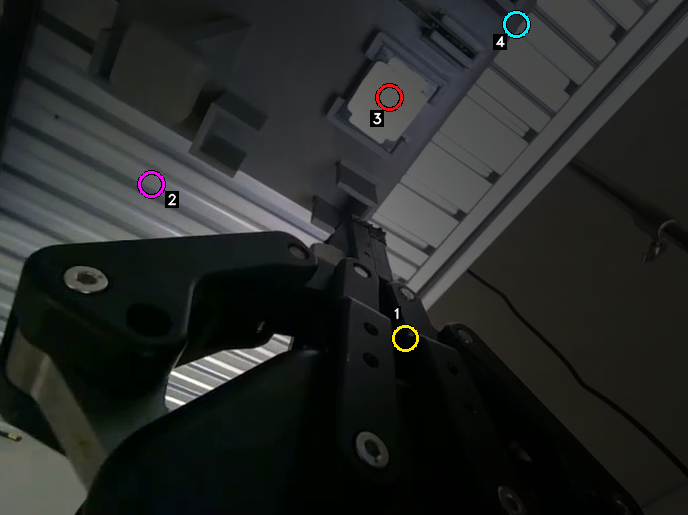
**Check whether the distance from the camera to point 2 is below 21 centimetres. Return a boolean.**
false

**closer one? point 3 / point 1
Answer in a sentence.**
Measured from the camera, the closer of point 3 and point 1 is point 1.

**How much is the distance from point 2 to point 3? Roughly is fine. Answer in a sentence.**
The distance of point 2 from point 3 is about 20 centimetres.

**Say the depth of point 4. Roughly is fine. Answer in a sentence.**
Point 4 appears at a camera distance of 27 centimetres.

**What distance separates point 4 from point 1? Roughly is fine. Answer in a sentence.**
The segment joining point 4 and point 1 has a length of 26 centimetres.

